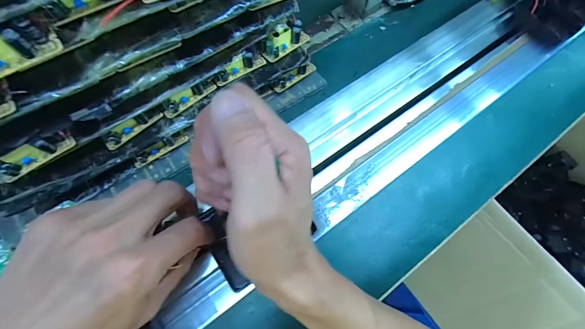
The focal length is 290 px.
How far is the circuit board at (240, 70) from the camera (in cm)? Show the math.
Opposite edges: (214, 81), (261, 56)
Actual size ≈ 6.1 cm
Apparent size = sqrt((261 - 214)^2 + (81 - 56)^2) = 53 px
Depth = focal length * actual size / apparent size = 290 * 6.1 / 53 = 33.4 cm
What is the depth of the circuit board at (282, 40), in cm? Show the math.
Opposite edges: (260, 54), (301, 28)
Actual size ≈ 5.7 cm
Apparent size = sqrt((301 - 260)^2 + (54 - 28)^2) = 49 px
Depth = focal length * actual size / apparent size = 290 * 5.7 / 49 = 33.7 cm
